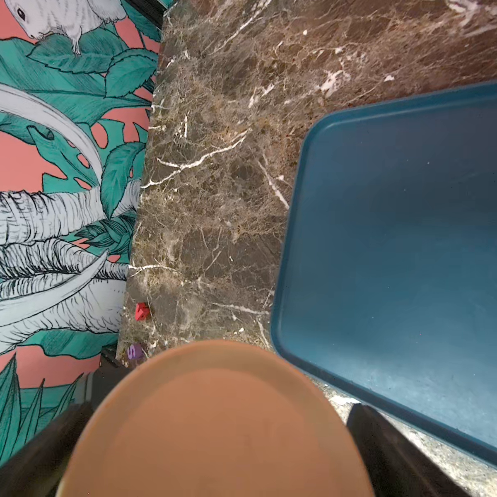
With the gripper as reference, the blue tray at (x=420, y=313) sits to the right.
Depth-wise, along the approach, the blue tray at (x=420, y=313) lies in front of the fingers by 13.8 cm.
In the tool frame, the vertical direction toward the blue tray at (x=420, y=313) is down.
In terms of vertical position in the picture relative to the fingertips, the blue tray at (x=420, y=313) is further up.
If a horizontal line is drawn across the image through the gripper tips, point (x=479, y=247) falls above it.
